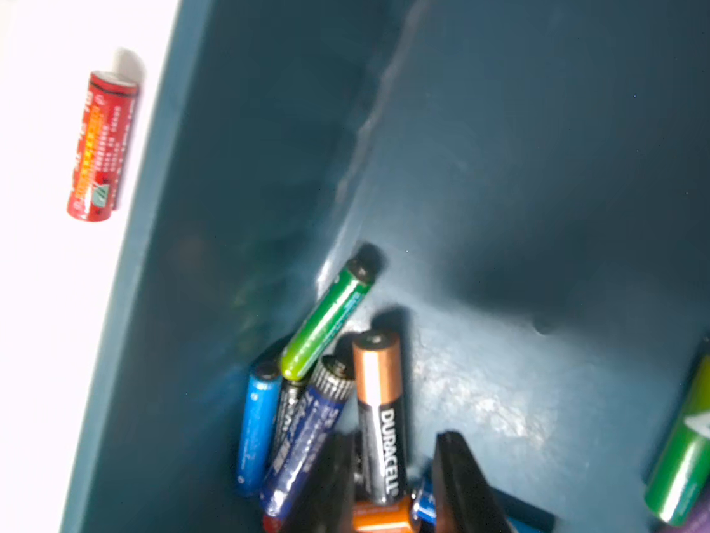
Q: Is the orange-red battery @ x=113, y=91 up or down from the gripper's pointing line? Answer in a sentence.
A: The gripper should go up.
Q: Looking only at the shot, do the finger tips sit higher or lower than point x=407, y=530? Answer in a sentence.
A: In the shot, the finger tips appear higher than point x=407, y=530.
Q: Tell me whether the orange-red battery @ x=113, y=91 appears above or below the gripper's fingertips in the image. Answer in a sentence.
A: In the image, the orange-red battery @ x=113, y=91 is above the gripper's fingertips.
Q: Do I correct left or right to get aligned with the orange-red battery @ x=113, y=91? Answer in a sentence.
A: I'm going with left.
